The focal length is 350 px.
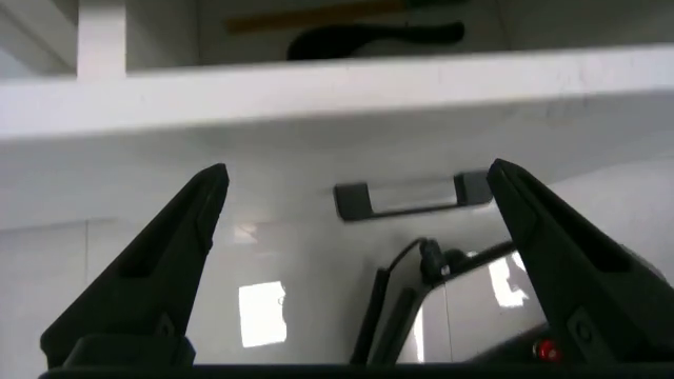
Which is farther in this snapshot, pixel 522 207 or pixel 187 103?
pixel 187 103

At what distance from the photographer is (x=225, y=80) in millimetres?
140

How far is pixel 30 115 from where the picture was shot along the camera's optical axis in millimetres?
134

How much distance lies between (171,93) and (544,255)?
143mm

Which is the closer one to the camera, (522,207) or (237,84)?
(522,207)

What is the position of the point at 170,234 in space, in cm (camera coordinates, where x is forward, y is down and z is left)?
(9.2, 1.2, 4.5)

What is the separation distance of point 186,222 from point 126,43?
118mm

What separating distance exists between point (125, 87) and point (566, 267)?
6.36 inches

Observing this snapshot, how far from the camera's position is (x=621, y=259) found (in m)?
0.080

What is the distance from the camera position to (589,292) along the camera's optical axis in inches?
2.98

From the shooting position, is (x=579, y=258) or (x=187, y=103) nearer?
(x=579, y=258)

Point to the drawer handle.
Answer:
(410, 197)

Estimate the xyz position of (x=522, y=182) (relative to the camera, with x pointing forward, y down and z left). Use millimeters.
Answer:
(108, -2, -58)

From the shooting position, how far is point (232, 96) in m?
0.141

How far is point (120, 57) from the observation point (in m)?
0.157

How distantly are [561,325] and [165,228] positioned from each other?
10.8cm

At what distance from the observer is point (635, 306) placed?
0.069 m

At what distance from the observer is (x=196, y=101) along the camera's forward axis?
0.139 meters
